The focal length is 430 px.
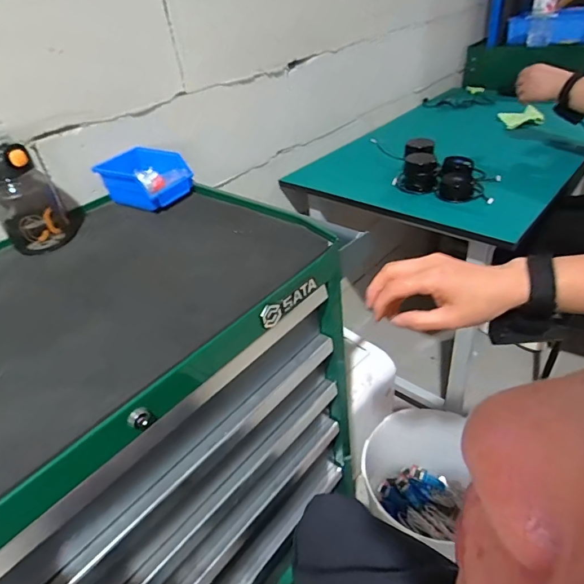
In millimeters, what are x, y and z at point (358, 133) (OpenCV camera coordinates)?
(209, -496, 1324)

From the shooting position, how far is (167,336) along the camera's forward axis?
47.6 cm

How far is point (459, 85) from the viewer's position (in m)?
1.633

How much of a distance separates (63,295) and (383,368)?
29.53 inches

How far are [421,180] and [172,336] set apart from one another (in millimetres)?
700

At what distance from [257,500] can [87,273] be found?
1.481 feet

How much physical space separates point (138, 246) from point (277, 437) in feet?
1.210

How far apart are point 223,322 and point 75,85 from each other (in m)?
0.530

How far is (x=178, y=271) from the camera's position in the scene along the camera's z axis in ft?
1.914

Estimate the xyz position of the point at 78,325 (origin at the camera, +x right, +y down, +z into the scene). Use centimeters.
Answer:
(-24.8, 3.9, 49.7)

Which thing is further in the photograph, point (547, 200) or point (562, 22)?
point (562, 22)

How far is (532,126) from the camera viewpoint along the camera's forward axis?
47.04 inches

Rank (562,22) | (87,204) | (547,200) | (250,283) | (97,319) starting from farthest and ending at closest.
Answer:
1. (562,22)
2. (547,200)
3. (87,204)
4. (250,283)
5. (97,319)

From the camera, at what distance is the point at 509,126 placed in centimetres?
122.3

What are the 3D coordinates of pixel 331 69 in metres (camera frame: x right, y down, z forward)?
(0.121, -0.680, 1.286)

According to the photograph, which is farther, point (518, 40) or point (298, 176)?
point (518, 40)

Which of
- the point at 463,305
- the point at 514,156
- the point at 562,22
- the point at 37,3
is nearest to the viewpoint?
the point at 463,305

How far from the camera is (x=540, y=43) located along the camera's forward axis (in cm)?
139.5

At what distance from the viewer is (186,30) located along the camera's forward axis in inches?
52.56

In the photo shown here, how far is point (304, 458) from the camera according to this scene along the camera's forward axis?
76.5 cm

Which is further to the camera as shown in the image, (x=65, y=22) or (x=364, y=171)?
(x=364, y=171)

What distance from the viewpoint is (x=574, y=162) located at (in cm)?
99.3

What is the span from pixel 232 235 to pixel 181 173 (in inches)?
7.95
